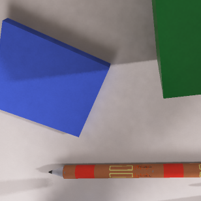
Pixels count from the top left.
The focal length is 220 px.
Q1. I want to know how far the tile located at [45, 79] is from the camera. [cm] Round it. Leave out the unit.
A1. 11

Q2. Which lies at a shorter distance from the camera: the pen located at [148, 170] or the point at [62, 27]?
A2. point at [62, 27]

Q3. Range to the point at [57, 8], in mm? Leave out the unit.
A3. 99

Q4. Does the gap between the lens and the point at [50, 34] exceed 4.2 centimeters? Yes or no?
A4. yes

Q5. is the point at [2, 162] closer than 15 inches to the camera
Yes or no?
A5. yes

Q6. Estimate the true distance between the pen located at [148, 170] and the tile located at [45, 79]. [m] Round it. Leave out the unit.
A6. 0.08

